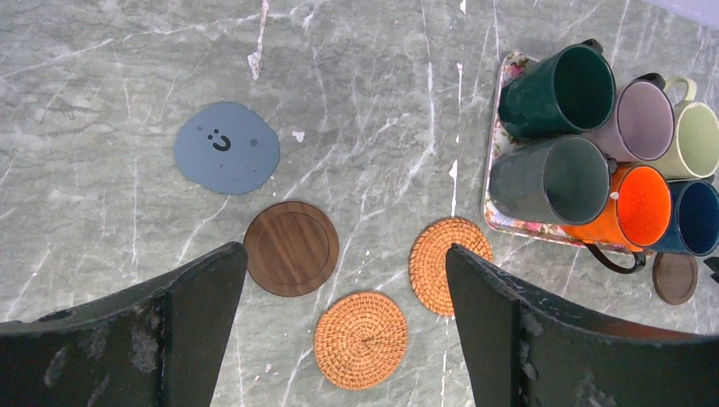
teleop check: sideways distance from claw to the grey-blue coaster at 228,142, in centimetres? Roughly 11.4 cm left for the grey-blue coaster at 228,142.
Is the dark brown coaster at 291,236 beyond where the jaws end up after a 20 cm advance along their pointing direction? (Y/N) N
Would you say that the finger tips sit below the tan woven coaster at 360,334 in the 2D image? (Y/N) N.
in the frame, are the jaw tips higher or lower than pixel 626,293 The jaw tips are higher in the frame.
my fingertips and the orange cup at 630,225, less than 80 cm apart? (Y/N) Y
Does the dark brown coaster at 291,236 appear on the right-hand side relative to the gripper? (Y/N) N
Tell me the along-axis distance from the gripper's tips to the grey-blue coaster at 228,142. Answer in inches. 6.8 in in the pointing direction.
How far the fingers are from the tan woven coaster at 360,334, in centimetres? The fingertips are 24.6 cm from the tan woven coaster at 360,334.
